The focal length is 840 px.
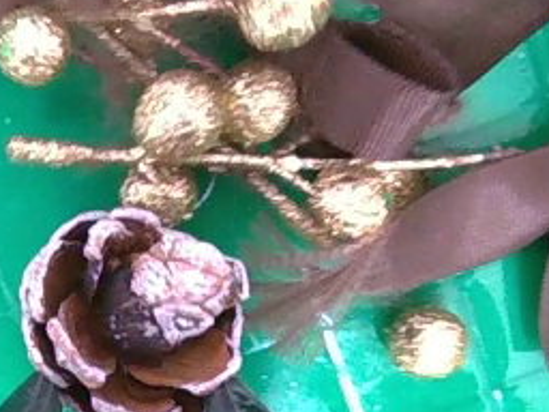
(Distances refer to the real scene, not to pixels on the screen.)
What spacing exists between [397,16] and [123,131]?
5.3 centimetres

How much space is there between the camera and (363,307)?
0.166 meters

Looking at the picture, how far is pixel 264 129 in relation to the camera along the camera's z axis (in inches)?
5.50

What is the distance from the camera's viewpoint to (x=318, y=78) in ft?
0.456

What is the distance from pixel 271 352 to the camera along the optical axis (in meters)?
0.164

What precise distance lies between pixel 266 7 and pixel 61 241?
0.047 metres

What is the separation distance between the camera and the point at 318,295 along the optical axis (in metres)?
0.141

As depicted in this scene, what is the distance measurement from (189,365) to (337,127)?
0.149 ft

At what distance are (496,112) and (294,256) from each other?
0.157ft

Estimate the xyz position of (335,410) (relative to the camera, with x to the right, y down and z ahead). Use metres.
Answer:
(0.012, 0.041, 0.168)

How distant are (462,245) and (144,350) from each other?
0.060 meters

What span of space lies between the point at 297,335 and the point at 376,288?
0.018 meters

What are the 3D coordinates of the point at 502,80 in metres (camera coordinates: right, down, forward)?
(0.041, -0.023, 0.165)

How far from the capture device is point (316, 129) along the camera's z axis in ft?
0.475

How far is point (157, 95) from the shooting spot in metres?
0.133

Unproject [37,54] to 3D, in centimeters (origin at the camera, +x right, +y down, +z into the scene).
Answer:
(-3.6, -2.3, 12.8)

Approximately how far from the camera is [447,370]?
0.159m

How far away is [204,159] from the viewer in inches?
5.62
